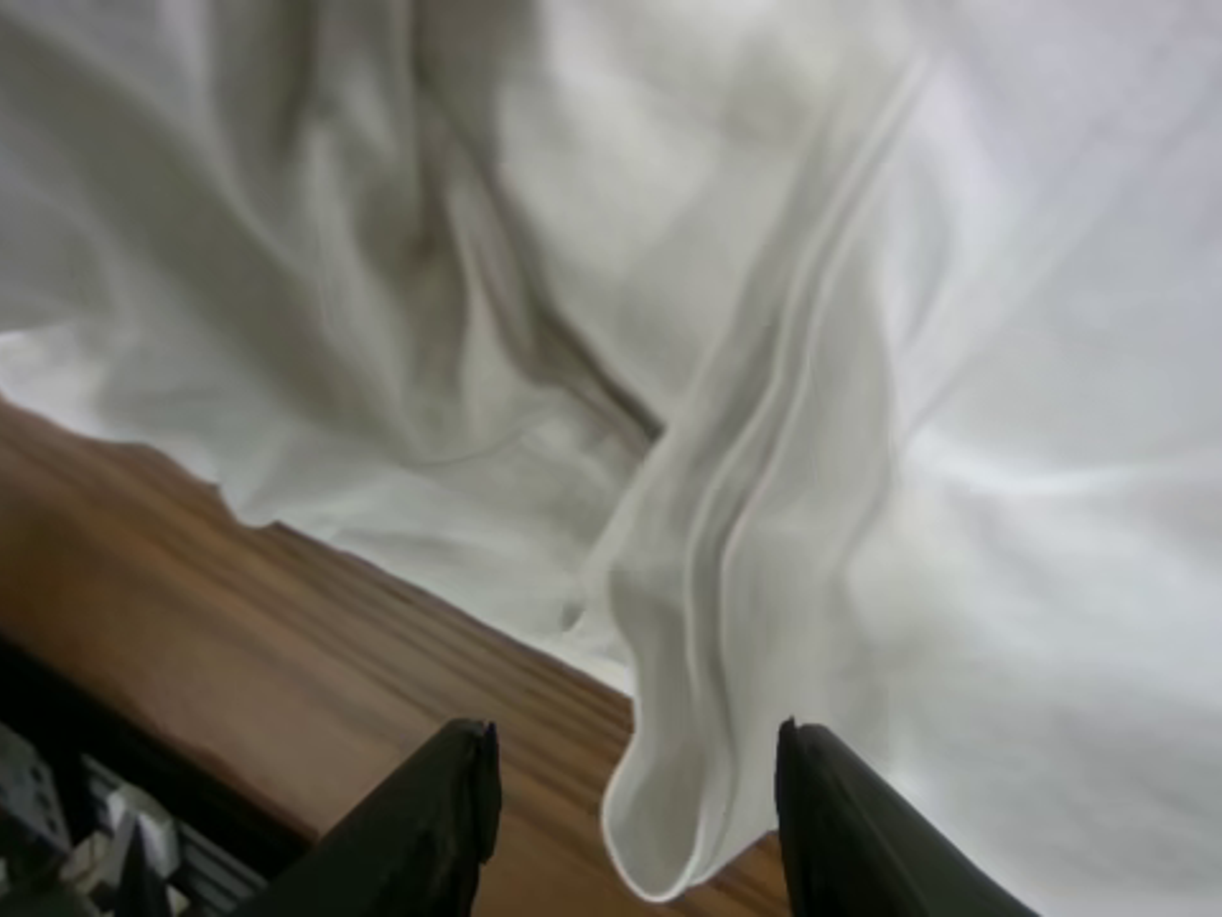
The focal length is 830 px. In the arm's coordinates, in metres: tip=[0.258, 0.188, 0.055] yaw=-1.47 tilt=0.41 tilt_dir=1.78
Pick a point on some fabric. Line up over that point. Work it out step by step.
Fabric: at (843, 345)
Going straight down, the gripper lands at: (763, 531)
Gap right in the image: about 0.009 m
Gap up in the image: about 0.032 m
Image right, in the arm's axes = (cos(yaw), sin(yaw)) = (cos(-1.47), sin(-1.47)) = (0.101, -0.995)
Image up, in the arm's axes = (-sin(yaw), cos(yaw)) = (0.995, 0.101)
Move = gap right * image right + gap up * image up = 0.009 * (0.101, -0.995) + 0.032 * (0.995, 0.101) = (0.033, -0.006) m
New position = tip + move = (0.258, 0.188) + (0.033, -0.006) = (0.291, 0.182) m
Length of the move = sqrt(0.033^2 + (-0.006)^2) = 0.034 m
Lined up before the move (within 0.02 m)? 0.034 >= 0.02, so no
